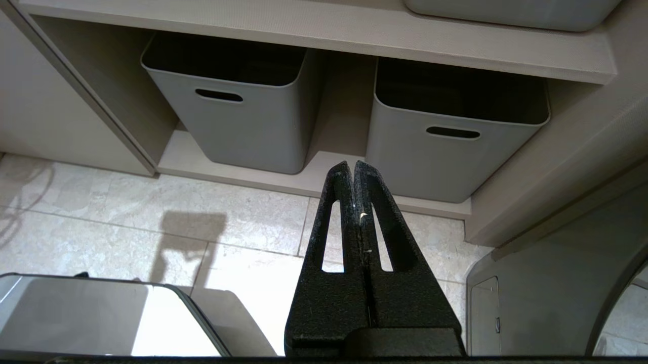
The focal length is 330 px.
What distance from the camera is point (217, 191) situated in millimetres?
787

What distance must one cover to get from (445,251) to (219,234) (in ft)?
1.64

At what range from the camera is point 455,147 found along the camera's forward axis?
0.53m

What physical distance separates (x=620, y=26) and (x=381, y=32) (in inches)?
10.54

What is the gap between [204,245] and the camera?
72.6 cm

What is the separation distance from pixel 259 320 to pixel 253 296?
0.05m

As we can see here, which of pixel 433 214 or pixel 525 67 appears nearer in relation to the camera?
pixel 525 67

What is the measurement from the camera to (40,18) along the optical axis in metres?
0.45

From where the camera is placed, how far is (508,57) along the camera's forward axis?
0.38m

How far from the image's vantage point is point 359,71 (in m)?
0.90

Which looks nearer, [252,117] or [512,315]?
[512,315]

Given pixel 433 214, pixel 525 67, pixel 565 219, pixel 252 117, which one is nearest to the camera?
pixel 525 67

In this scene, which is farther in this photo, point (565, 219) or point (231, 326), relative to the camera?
point (231, 326)

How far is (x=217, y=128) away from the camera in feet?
2.07

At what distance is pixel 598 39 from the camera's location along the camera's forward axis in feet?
1.29

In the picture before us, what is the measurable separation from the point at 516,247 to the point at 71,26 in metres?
0.77

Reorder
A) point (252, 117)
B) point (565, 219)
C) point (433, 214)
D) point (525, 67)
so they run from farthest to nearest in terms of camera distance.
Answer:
point (433, 214) > point (252, 117) > point (565, 219) > point (525, 67)

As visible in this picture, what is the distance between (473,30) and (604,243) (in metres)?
0.28

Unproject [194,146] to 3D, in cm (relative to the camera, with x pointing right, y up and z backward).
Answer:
(-32.3, 8.4, -79.8)

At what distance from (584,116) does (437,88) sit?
1.460ft

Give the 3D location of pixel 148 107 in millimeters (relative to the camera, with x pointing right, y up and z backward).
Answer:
(-384, 157, -704)

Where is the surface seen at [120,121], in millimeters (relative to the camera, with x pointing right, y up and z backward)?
(-397, 115, -627)

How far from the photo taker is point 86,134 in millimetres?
653
